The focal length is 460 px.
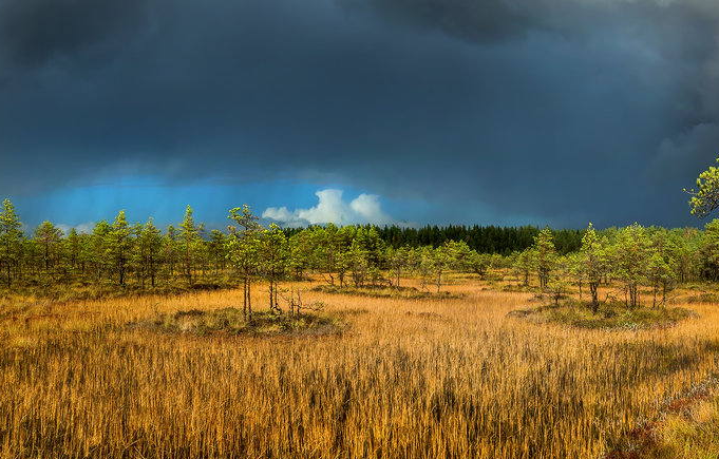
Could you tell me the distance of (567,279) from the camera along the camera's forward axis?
56849mm

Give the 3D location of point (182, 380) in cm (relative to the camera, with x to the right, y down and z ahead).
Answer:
(-435, 376, 1128)

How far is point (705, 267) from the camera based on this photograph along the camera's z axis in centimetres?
7488

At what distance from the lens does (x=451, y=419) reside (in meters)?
8.33

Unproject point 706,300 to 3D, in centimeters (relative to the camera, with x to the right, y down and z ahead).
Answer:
(3092, 643, 3994)

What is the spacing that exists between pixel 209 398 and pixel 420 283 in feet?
186

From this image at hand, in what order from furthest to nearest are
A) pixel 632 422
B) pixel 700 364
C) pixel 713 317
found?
pixel 713 317, pixel 700 364, pixel 632 422

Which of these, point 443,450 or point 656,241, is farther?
point 656,241

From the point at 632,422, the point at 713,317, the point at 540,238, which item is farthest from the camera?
the point at 540,238

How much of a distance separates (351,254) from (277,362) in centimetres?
4559

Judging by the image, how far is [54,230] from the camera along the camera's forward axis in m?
65.3

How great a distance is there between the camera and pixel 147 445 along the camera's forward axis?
756cm

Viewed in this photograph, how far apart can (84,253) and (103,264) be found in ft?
30.7

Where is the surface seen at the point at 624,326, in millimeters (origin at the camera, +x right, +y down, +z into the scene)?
(13754, 5111, 23330)

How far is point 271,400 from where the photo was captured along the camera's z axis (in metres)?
9.90

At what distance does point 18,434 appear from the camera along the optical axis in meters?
7.93

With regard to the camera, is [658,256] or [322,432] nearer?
[322,432]

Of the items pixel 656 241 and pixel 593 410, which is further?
pixel 656 241

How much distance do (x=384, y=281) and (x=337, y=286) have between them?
1001cm

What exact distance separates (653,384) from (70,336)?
66.9 ft

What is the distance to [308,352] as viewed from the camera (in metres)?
15.0

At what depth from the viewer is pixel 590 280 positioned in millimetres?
32412

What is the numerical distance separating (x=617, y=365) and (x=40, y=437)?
577 inches
